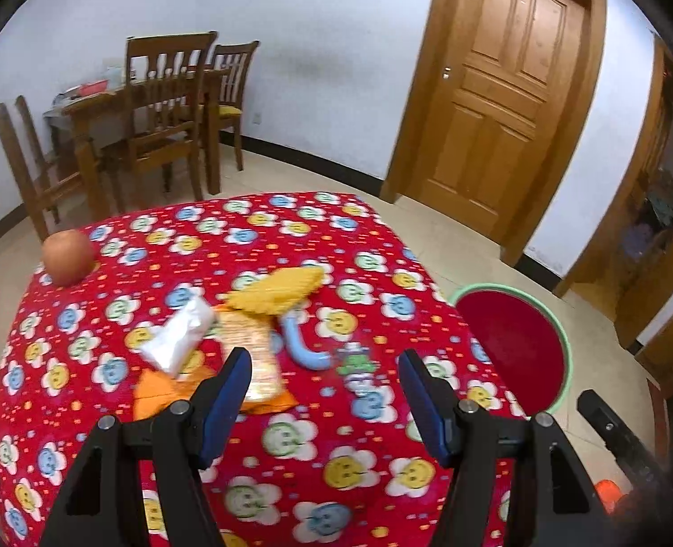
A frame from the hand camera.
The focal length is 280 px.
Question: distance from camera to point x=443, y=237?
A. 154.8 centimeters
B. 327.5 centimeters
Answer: A

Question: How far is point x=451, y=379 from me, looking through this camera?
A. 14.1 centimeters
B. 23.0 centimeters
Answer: B

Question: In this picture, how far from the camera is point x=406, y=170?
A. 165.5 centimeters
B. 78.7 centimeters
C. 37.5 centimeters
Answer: A

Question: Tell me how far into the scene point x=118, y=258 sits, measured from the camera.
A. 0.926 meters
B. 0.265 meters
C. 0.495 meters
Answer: B

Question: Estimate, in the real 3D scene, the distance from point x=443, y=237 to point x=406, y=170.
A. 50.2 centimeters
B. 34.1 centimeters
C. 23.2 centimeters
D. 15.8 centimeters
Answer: A

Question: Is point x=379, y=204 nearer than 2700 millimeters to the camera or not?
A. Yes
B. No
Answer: A

